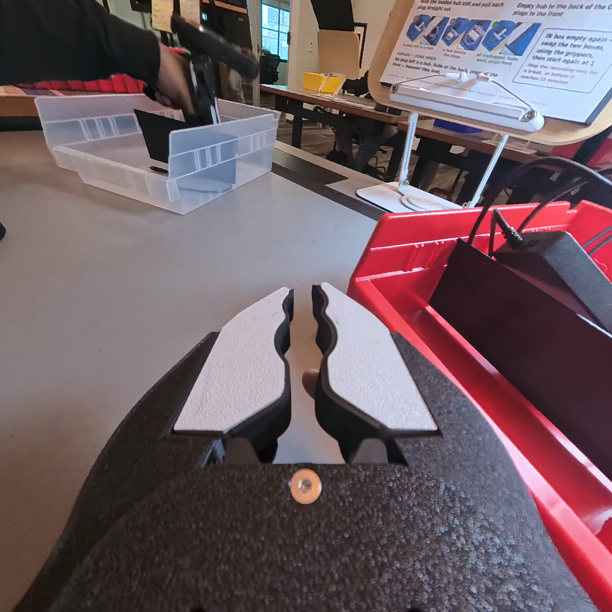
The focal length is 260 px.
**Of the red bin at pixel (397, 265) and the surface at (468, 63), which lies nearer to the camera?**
the red bin at pixel (397, 265)

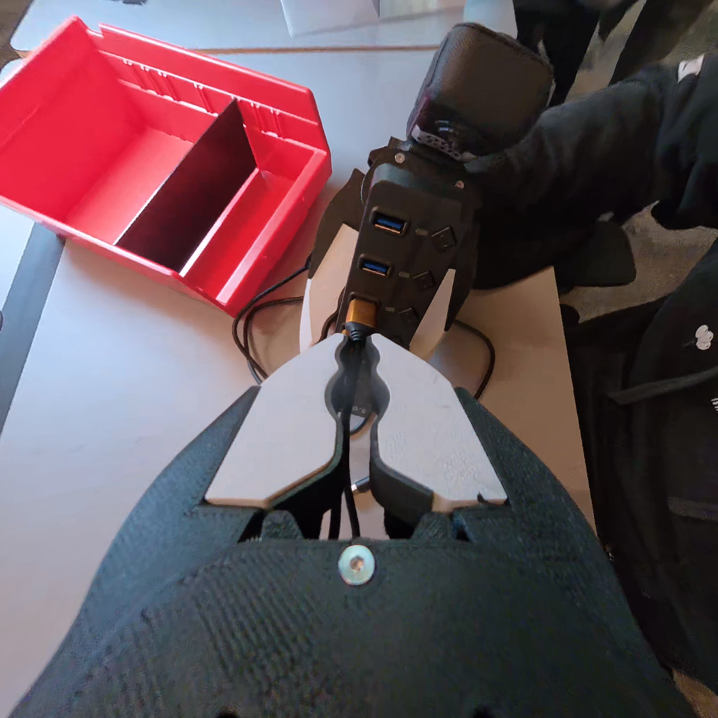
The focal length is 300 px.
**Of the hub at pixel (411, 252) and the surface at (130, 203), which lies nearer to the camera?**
the hub at pixel (411, 252)

